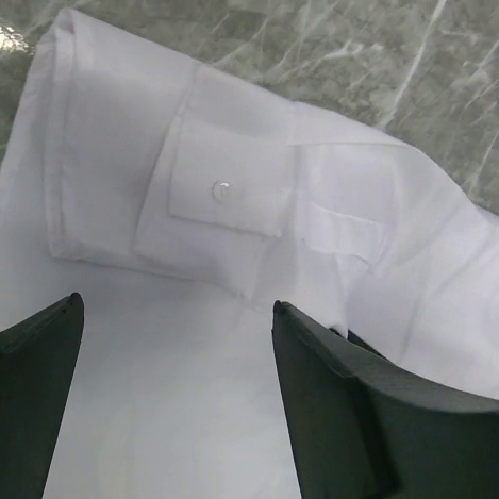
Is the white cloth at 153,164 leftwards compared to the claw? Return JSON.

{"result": true}

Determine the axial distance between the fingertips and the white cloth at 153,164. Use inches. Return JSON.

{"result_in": 3.4}

